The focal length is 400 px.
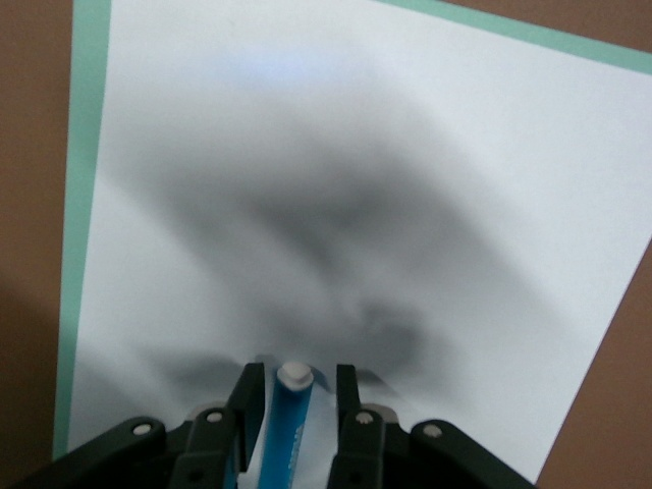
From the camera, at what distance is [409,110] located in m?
0.140

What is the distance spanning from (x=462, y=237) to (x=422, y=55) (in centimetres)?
6.7

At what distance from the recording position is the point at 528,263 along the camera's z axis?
15.2cm

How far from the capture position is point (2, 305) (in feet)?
0.546

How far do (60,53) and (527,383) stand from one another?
8.75 inches

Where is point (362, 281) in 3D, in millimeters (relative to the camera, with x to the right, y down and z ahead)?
(13, 14, 157)

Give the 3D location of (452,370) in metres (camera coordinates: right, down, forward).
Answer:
(0.052, 0.052, 0.165)

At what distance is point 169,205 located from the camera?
15.2 cm

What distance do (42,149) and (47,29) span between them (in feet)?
0.139

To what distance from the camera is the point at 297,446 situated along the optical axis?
0.170 metres

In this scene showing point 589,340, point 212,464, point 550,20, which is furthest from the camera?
point 589,340

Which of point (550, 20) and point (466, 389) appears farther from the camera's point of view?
point (466, 389)

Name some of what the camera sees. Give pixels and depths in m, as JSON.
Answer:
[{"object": "blue marker", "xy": [289, 424], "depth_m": 0.163}]

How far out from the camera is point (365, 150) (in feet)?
0.472

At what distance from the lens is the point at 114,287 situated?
161 millimetres

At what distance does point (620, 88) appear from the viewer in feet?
0.445

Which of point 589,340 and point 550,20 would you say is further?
point 589,340

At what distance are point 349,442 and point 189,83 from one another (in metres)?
0.129
